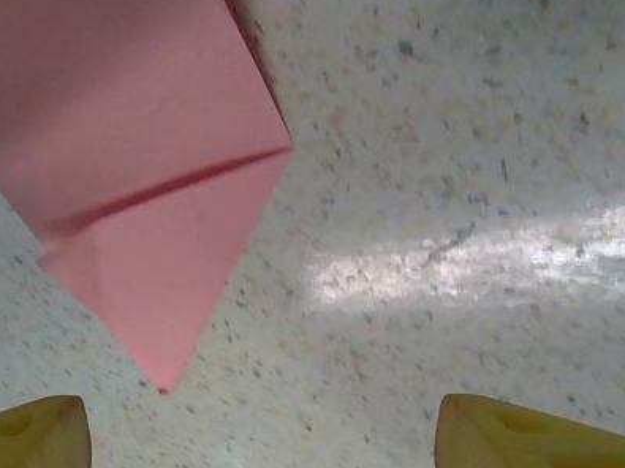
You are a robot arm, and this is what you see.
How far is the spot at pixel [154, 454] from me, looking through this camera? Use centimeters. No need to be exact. 28 centimeters
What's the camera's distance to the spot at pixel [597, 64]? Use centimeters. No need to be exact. 13 centimeters
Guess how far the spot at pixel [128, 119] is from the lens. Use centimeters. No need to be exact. 19 centimeters
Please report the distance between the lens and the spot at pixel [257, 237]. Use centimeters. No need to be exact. 19 centimeters
